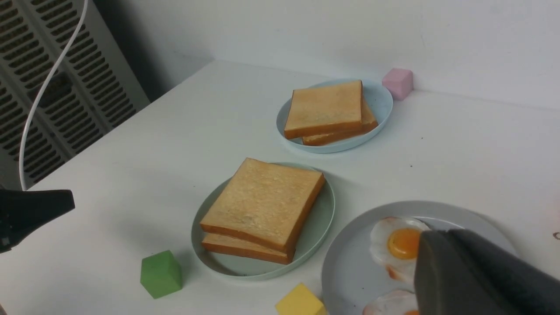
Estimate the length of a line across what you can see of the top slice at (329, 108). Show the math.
Real span ≈ 11.2 cm
Edge pixels: (288, 114), (360, 104)
Span in pixels = √((360 - 288)² + (114 - 104)²) = 73 px
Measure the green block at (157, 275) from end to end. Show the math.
Real span ≈ 4.7 cm
Edge pixels: (140, 282), (180, 267)
Span in pixels = √((180 - 140)² + (282 - 267)²) = 43 px
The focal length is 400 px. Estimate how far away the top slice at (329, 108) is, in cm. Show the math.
Distance = focal length · real span / span in pixels = 400 · 11.2 / 73 = 61.4 cm
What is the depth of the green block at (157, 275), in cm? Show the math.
Distance = focal length · real span / span in pixels = 400 · 4.7 / 43 = 43.7 cm
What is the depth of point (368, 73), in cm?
68.0
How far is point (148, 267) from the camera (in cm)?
45.5
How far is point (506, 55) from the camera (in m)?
0.514
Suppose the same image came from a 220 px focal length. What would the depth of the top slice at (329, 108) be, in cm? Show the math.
Distance = focal length · real span / span in pixels = 220 · 11.2 / 73 = 33.8 cm
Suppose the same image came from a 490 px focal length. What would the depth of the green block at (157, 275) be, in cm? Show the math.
Distance = focal length · real span / span in pixels = 490 · 4.7 / 43 = 53.6 cm
